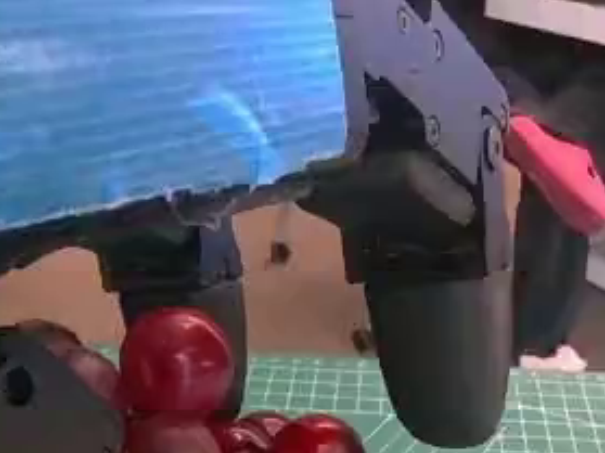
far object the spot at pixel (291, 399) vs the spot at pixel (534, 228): The spot at pixel (534, 228).
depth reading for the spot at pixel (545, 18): 1.6 m.
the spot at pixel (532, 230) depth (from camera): 1.6 m.
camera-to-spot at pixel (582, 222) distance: 1.5 m.
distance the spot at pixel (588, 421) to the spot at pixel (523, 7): 1.4 m.
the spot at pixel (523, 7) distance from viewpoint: 1.6 m.
